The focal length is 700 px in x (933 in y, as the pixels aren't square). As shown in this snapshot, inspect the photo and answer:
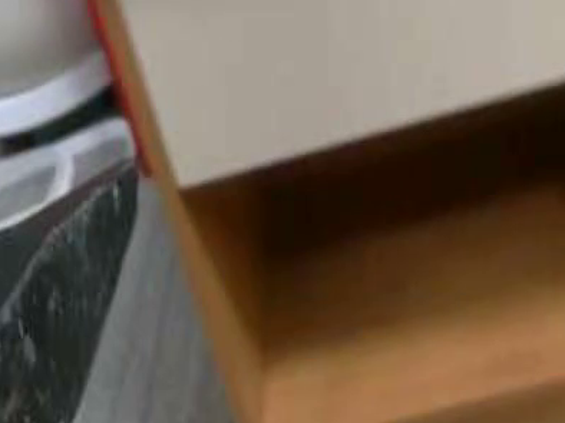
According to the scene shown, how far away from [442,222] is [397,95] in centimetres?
29.6

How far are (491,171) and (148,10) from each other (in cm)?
44.8

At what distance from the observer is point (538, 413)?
0.58 m

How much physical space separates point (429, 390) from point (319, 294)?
149 mm

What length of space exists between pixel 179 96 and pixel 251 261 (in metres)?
0.25

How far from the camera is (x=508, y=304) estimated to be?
61.3 centimetres

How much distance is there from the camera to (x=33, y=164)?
3.763 ft

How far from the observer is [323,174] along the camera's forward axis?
31.99 inches

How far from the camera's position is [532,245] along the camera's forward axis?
0.65 metres

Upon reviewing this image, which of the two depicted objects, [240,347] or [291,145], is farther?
[240,347]

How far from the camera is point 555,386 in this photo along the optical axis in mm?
552

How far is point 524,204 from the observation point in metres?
0.69

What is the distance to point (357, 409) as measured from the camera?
0.59m

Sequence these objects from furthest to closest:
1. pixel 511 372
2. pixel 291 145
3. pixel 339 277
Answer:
pixel 339 277
pixel 511 372
pixel 291 145

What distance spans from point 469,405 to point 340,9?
286 millimetres

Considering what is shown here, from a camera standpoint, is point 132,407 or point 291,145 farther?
point 132,407

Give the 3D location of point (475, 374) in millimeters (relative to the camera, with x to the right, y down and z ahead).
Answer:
(162, 103, 577)

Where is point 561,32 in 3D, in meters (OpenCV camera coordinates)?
(0.171, -0.083, 0.410)

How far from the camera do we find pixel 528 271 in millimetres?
630

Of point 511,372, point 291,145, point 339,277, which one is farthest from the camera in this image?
point 339,277

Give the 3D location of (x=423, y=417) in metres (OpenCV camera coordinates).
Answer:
(0.116, 0.126, 0.569)

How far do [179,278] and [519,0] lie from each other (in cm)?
58.0

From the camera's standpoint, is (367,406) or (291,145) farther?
(367,406)
